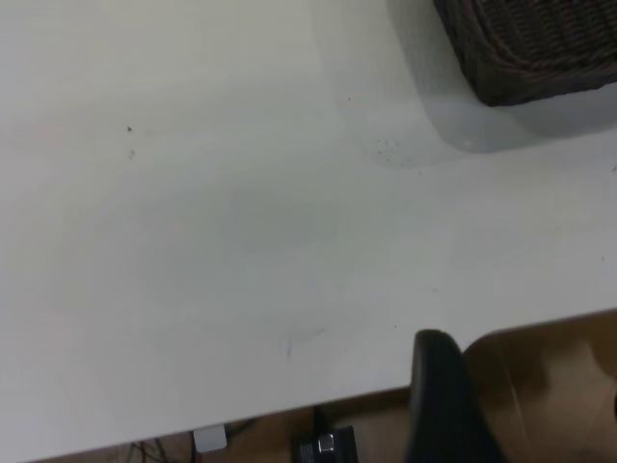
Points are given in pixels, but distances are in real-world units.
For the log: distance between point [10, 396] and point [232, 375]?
151 mm.

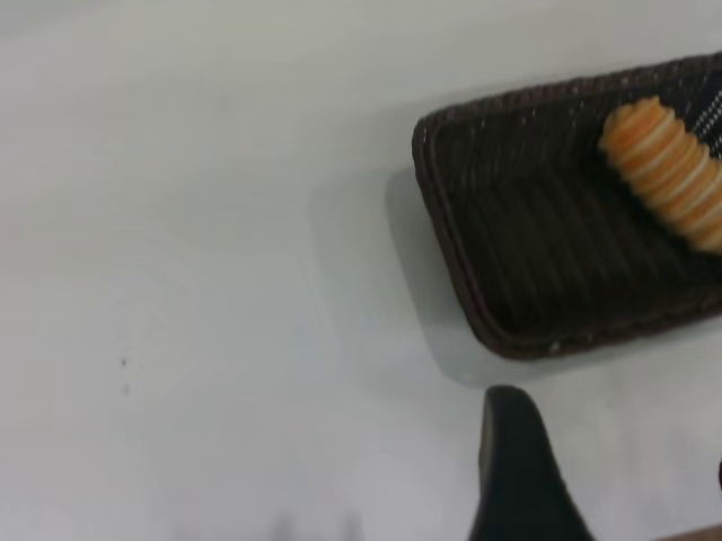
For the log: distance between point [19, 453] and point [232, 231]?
226 mm.

